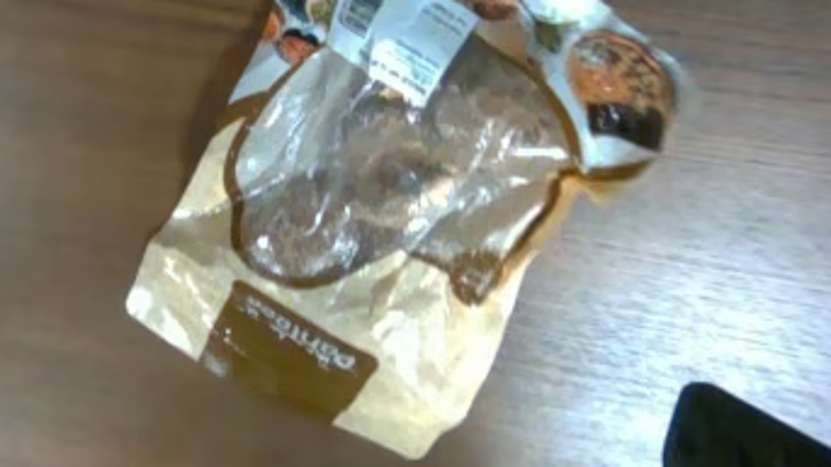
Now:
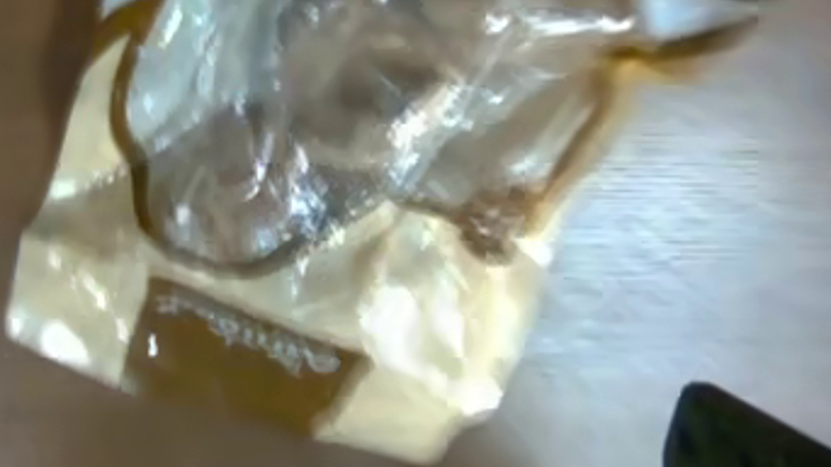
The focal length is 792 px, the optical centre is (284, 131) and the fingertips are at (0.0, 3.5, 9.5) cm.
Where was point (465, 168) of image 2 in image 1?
[455, 235]
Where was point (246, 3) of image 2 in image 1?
[324, 108]
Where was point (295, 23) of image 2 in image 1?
[352, 124]
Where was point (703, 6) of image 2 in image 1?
[619, 148]
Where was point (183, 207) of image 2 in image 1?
[264, 236]
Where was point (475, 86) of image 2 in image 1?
[465, 181]
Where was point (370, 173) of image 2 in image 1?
[390, 229]
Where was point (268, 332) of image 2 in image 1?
[310, 331]
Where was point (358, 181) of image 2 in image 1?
[382, 233]
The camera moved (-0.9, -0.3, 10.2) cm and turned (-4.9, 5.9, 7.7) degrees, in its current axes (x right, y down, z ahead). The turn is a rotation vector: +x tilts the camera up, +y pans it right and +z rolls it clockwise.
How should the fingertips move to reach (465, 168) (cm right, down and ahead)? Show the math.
Match in image 1: (455, 235)
Lens distortion: small
Without the rotation = (455, 235) rotated by (4.9, -5.9, -7.7) degrees = (378, 148)
Disparity in x = 378 - 465 = -87 px
Pixels from centre = 378 - 284 = 94 px
Depth = (focal length · move right - pixels from centre · move ahead) / disparity = (792 · (-0.9) - 94 · 10.2) / (-87) = (-712.8 - 958.8) / (-87) = -1671.6 / (-87) = 19.2 cm
Right of the camera = (x - centre x) · depth / focal length = (465 - 284) · 19.2 / 792 = 4.4 cm
Down from the camera = (y - centre y) · depth / focal length = (168 - 131) · 19.2 / 792 = 0.9 cm
From the fingertips = (right, down, depth) - fingertips = (4.4, 0.9, 19.2) - (0.0, 3.5, 9.5) = (4.4, -2.6, 9.7) cm
Between the fingers? no
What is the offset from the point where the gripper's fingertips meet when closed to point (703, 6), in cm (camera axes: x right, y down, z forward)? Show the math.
Match in image 1: (619, 148)
Lens distortion: small
Without the rotation = (619, 148) rotated by (4.9, -5.9, -7.7) degrees = (523, 43)
Disparity in x = 523 - 703 = -180 px
Pixels from centre = 523 - 284 = 239 px
Depth = (focal length · move right - pixels from centre · move ahead) / disparity = (792 · (-0.9) - 239 · 10.2) / (-180) = (-712.8 - 2437.8) / (-180) = -3150.6 / (-180) = 17.5 cm
Right of the camera = (x - centre x) · depth / focal length = (703 - 284) · 17.5 / 792 = 9.3 cm
Down from the camera = (y - centre y) · depth / focal length = (6 - 131) · 17.5 / 792 = -2.8 cm
From the fingertips = (right, down, depth) - fingertips = (9.3, -2.8, 17.5) - (0.0, 3.5, 9.5) = (9.3, -6.3, 8.0) cm
Between the fingers? no
